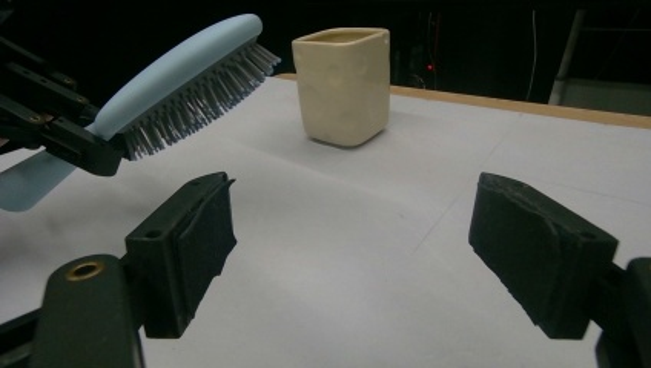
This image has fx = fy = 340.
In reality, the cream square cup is 0.09m wide.
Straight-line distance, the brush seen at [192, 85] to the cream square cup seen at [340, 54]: 0.15m.
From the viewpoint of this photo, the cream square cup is 0.30m away.
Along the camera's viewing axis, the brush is 0.20m out.
